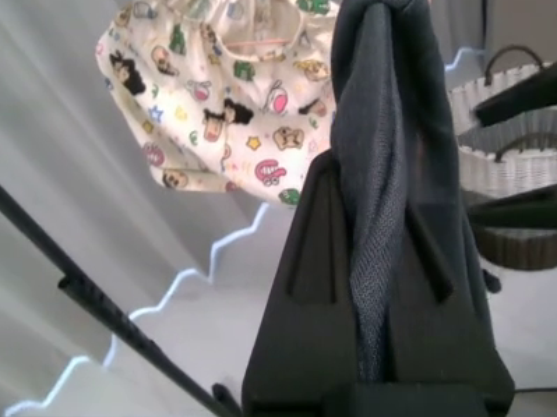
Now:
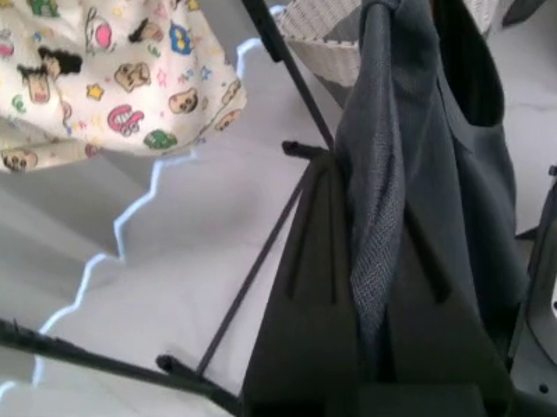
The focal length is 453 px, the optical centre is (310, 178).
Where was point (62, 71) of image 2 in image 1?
[234, 120]
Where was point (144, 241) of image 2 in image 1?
[233, 270]
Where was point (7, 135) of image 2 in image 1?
[173, 157]
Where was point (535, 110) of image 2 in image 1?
out of view
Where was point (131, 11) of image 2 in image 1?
[309, 90]
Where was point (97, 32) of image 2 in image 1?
[275, 99]
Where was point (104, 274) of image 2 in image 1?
[190, 287]
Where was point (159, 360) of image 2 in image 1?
[215, 387]
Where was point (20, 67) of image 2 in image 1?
[206, 110]
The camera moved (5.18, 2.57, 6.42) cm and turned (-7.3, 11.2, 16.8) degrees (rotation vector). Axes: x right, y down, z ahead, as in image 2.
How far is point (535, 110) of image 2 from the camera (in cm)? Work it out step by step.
Match in image 1: out of view, so can't triangulate
Depth: about 125.7 cm
